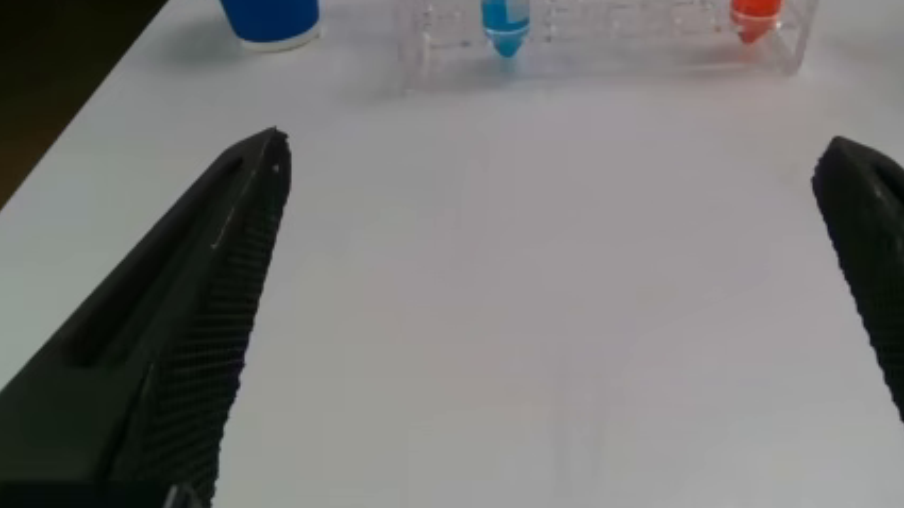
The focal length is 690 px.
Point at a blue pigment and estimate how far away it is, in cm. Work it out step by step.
Location: (507, 32)
Opposite edges: (482, 2), (521, 41)
Span in the image = √((521 - 482)² + (41 - 2)²) = 55 px
Actual span ≈ 3.1 cm
Depth = focal length × actual span / span in the image = 690 × 3.1 / 55 = 38.9 cm
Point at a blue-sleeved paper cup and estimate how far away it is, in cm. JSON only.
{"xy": [275, 3], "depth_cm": 43.8}
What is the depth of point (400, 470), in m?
0.238
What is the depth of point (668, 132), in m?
0.371
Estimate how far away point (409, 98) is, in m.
0.411
